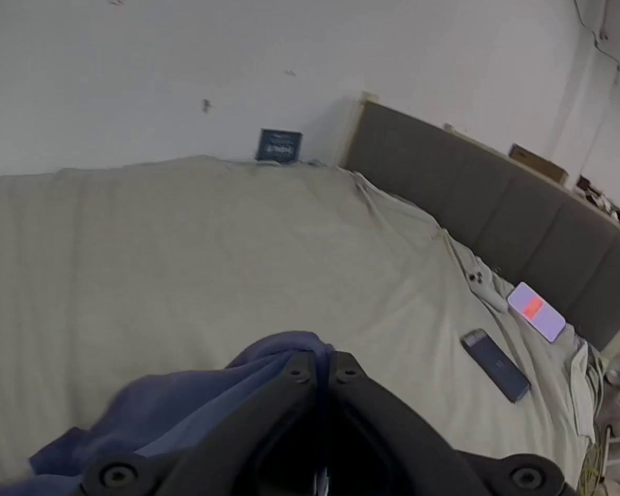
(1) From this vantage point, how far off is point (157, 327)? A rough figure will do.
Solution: approximately 36 cm
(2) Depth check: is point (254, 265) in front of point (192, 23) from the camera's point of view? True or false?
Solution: true
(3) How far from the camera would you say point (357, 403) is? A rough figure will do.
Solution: approximately 8 cm
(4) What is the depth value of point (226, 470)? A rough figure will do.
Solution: approximately 5 cm
